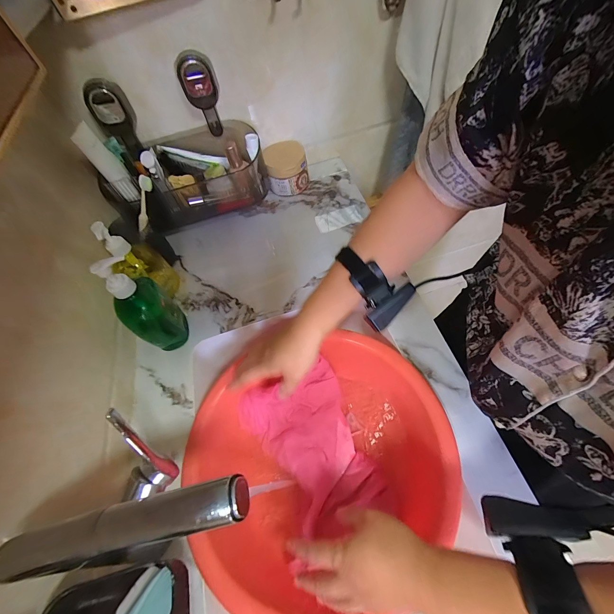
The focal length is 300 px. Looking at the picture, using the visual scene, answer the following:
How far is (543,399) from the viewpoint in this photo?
0.261 metres

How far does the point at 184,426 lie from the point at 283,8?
68.6cm

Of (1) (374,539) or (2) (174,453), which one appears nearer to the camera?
(1) (374,539)

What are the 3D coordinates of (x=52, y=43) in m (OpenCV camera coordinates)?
(-0.386, -0.400, 0.468)

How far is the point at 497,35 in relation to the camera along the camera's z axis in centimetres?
20.6

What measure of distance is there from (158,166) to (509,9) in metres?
0.573

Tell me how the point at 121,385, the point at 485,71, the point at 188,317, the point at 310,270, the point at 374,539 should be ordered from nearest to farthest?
the point at 485,71 < the point at 374,539 < the point at 121,385 < the point at 188,317 < the point at 310,270

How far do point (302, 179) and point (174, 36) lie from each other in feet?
1.055

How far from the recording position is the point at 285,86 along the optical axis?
0.598 metres

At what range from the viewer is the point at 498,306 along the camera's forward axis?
316 millimetres

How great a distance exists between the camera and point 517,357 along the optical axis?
0.265 meters

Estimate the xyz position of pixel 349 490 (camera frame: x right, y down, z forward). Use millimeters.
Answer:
(62, 264, 432)

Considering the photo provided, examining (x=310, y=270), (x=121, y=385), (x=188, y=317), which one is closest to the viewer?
(x=121, y=385)

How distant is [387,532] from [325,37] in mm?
748

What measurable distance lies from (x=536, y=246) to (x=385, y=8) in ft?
1.828

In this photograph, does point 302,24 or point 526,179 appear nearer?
point 526,179

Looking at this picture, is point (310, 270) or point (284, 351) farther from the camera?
point (310, 270)

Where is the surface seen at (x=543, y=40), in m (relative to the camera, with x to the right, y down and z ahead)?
(0.145, -0.163, 0.177)

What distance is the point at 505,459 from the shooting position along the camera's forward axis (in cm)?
37.4

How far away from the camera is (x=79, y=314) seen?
1.532 feet

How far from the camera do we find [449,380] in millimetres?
433

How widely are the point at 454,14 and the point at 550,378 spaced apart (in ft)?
1.896

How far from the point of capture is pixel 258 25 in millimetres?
502
